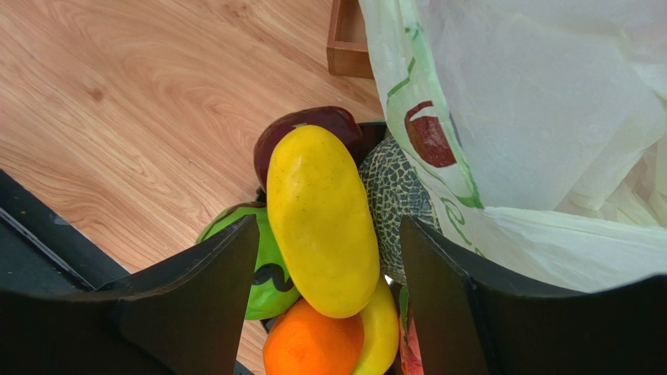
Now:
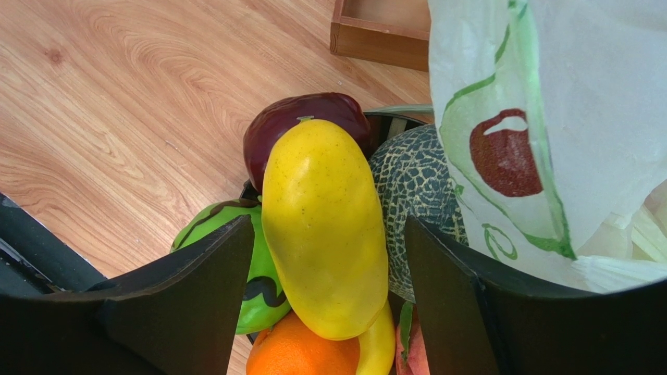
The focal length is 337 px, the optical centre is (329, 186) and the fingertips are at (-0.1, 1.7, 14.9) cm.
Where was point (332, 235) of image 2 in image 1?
[323, 217]
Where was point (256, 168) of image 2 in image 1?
[264, 174]
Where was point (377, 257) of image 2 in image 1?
[364, 236]
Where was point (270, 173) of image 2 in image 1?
[271, 170]
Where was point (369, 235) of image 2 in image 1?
[355, 217]
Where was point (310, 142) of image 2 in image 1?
[301, 142]
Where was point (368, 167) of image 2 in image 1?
[352, 162]
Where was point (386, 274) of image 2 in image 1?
[376, 255]
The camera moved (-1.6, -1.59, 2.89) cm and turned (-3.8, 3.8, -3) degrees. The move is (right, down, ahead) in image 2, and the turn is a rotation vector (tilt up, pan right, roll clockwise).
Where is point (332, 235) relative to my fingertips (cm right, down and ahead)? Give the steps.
Same point in image 1: (323, 217)
Lens distortion: small
With the camera's turn undone = (323, 217) rotated by (3.8, -3.8, 3) degrees = (300, 194)
Disparity in y = 194 - 235 = -41 px
Pixels from centre = 194 - 186 = 8 px
Depth = (focal length · move down - pixels from centre · move ahead) / disparity = (337 · (-1.59) - 8 · 2.89) / (-41) = (-535.83 - 23.12) / (-41) = -558.95 / (-41) = 13.6 cm
Right of the camera = (x - centre x) · depth / focal length = (332 - 329) · 13.6 / 337 = 0.1 cm
Down from the camera = (y - centre y) · depth / focal length = (235 - 186) · 13.6 / 337 = 2.0 cm
From the fingertips = (right, down, depth) - fingertips = (0.1, 2.0, 13.6) - (-0.1, 1.7, 14.9) = (0.2, 0.3, -1.3) cm
Is that point where the fingertips would close? yes
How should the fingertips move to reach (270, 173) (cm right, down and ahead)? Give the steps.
Same point in image 1: (271, 170)
Lens distortion: small
With the camera's turn undone = (271, 170) rotated by (3.8, -3.8, 3) degrees = (249, 143)
Disparity in y = 143 - 173 = -30 px
Pixels from centre = 143 - 186 = -43 px
Depth = (focal length · move down - pixels from centre · move ahead) / disparity = (337 · (-1.59) - (-43) · 2.89) / (-30) = (-535.83 - (-124.27)) / (-30) = -411.56 / (-30) = 13.7 cm
Right of the camera = (x - centre x) · depth / focal length = (270 - 329) · 13.7 / 337 = -2.4 cm
Down from the camera = (y - centre y) · depth / focal length = (173 - 186) · 13.7 / 337 = -0.5 cm
From the fingertips = (right, down, depth) - fingertips = (-2.4, -0.5, 13.7) - (-0.1, 1.7, 14.9) = (-2.3, -2.2, -1.2) cm
Is that point where the fingertips would close? no
